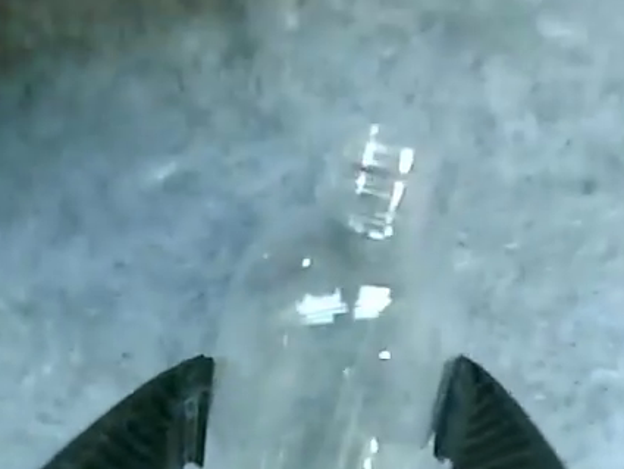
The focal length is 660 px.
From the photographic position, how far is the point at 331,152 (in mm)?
120

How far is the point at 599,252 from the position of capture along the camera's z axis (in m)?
0.128

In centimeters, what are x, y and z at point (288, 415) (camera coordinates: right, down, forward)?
(-0.5, 3.8, 13.6)

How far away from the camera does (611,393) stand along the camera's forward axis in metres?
0.141

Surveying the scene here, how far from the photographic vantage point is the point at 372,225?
125 millimetres

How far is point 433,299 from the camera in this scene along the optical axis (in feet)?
0.431

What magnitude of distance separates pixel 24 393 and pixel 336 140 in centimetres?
8.6

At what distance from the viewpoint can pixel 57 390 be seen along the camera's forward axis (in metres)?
0.139

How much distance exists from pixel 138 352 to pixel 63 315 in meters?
0.017

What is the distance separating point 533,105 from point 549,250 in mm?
29

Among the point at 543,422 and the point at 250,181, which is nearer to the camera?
the point at 250,181

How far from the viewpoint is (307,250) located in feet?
0.417

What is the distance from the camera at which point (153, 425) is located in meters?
0.101

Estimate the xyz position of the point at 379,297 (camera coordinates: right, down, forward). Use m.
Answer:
(0.013, 0.012, 0.129)

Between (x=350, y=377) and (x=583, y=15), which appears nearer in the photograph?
(x=583, y=15)

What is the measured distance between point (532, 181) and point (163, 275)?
7.2 cm
